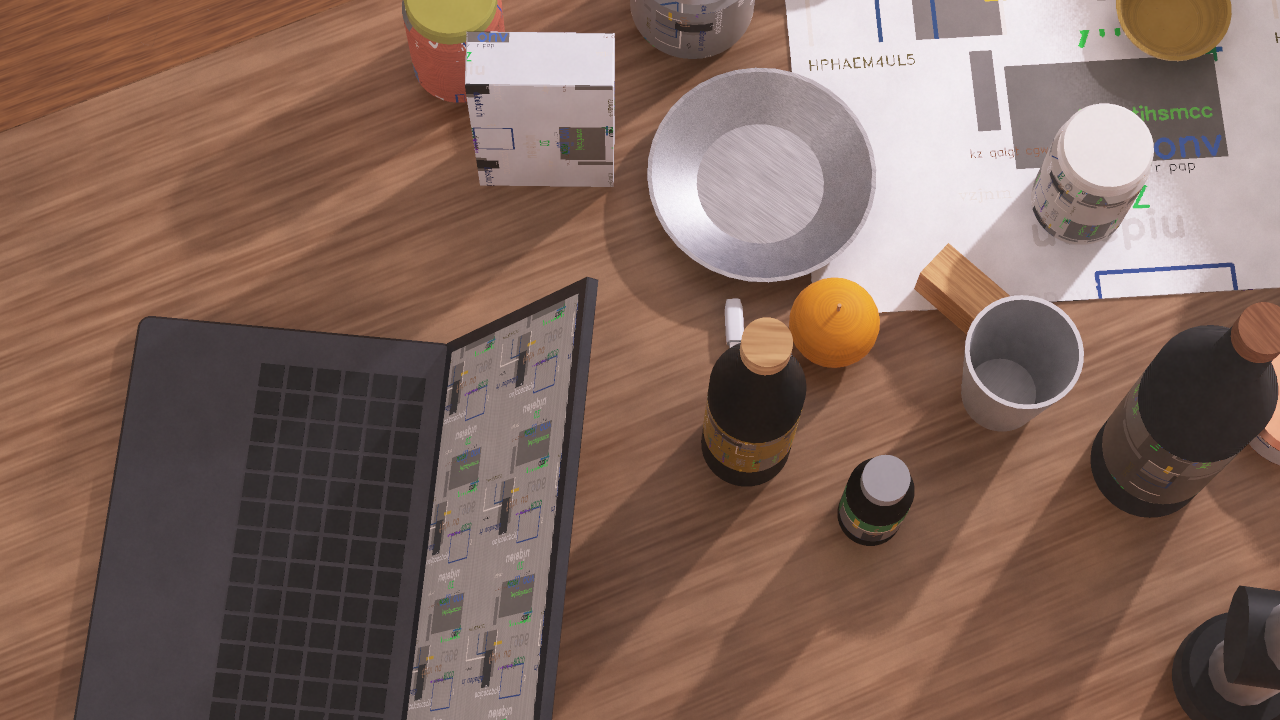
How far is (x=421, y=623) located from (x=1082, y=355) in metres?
0.456

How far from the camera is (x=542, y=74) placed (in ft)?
4.814

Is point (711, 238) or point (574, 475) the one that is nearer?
point (574, 475)

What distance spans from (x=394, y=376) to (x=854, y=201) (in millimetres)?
335

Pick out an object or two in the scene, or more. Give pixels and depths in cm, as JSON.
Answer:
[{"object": "block", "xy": [957, 287], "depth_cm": 157.6}, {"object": "cup", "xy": [1018, 361], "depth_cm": 159.3}]

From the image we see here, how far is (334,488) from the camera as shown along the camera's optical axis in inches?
61.31

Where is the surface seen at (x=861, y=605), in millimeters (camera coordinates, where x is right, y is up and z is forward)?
(146, -161, 1552)

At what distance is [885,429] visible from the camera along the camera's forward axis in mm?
1586

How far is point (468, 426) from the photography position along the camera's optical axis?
5.007ft

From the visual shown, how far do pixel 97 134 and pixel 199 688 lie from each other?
1.309 feet

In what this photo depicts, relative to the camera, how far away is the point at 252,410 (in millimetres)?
1573

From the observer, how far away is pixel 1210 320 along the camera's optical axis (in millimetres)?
1610

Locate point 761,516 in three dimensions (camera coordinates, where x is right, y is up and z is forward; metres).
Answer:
(0.081, -0.104, 1.568)

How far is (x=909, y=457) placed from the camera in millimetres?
1581

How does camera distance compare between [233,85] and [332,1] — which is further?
[332,1]

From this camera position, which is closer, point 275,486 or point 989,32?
point 275,486

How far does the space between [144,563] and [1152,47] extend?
779 mm

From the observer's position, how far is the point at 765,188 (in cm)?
162.8
